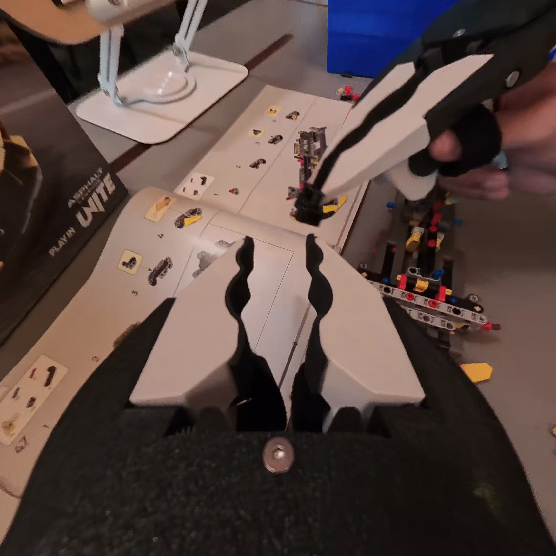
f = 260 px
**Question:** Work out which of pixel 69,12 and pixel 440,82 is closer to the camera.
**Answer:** pixel 440,82

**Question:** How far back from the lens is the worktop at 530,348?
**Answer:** 20.1cm

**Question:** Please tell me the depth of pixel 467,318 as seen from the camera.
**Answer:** 18.2cm

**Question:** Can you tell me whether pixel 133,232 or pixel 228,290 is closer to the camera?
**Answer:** pixel 228,290

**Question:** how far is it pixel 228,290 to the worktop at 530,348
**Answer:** 24.1cm

